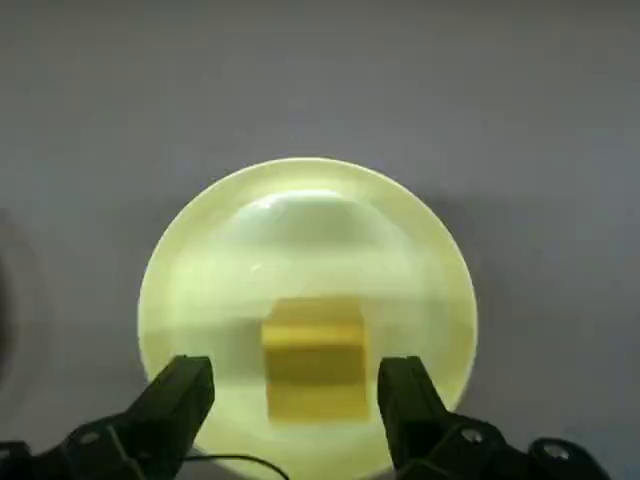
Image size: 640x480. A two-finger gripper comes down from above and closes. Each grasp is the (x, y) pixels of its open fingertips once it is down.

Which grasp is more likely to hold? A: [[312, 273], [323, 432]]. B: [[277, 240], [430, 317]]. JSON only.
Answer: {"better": "A", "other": "misses"}

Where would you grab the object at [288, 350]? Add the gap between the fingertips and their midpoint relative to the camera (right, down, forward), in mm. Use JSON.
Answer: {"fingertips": [[252, 356], [382, 352]], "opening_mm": 68, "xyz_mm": [-3, 58, 204]}

